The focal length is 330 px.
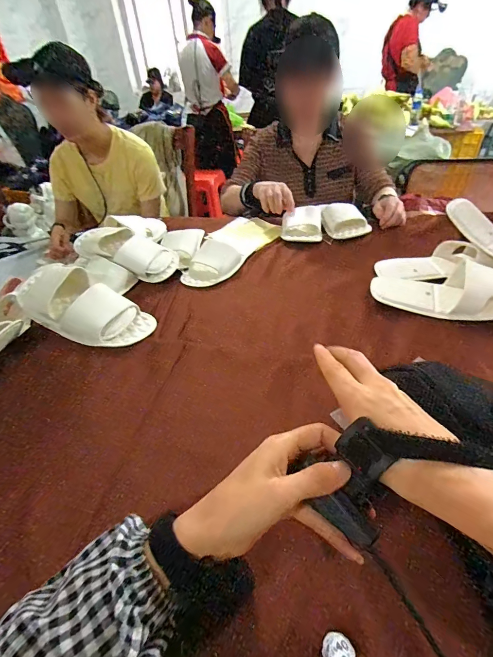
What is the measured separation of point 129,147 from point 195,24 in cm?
163.8

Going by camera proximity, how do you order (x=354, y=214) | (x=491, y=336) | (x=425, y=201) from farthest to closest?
1. (x=425, y=201)
2. (x=354, y=214)
3. (x=491, y=336)

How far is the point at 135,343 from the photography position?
581mm

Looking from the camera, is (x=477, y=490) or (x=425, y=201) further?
(x=425, y=201)

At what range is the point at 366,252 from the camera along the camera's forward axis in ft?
2.585

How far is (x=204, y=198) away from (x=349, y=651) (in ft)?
8.636

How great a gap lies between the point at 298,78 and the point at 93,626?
47.36 inches

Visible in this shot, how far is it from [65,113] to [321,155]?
79.1 centimetres

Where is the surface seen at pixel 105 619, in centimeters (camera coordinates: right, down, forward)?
(-9.4, 19.5, 22.2)

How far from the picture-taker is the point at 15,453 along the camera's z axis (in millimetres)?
571

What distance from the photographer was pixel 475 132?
6.968ft

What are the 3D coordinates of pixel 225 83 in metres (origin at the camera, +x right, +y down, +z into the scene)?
(-0.143, -1.700, 2.305)

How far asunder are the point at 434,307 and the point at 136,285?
1.932 ft

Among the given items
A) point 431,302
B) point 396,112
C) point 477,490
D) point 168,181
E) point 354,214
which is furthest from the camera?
point 168,181

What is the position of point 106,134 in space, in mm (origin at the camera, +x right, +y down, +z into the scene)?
(-484, -671, 1152)

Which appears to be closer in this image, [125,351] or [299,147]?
[125,351]

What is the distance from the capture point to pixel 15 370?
0.551 m

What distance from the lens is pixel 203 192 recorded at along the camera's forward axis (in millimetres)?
2488

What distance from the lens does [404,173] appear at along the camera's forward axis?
134.6cm

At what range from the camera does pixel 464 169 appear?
2.064 m

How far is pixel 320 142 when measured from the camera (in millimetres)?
1081

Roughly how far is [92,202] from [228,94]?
1.707m

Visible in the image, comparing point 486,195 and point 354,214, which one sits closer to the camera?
point 354,214
